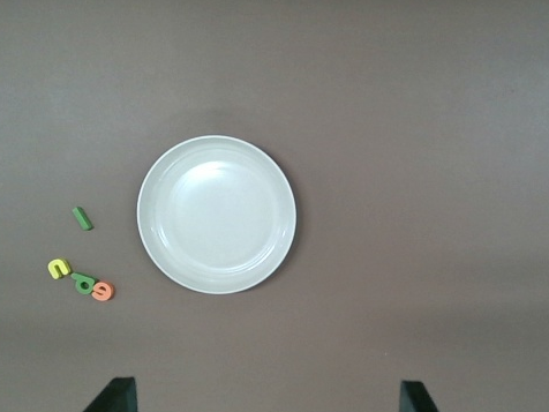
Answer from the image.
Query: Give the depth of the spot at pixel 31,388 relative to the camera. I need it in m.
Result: About 0.630 m.
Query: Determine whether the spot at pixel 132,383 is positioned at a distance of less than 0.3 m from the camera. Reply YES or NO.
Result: YES.
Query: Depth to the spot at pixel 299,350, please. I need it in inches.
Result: Around 23.3 in.
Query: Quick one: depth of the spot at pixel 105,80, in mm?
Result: 585 mm from the camera.
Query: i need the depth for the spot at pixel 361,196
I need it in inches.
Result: It's about 22.4 in away.
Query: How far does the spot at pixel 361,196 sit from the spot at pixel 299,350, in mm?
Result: ~221 mm
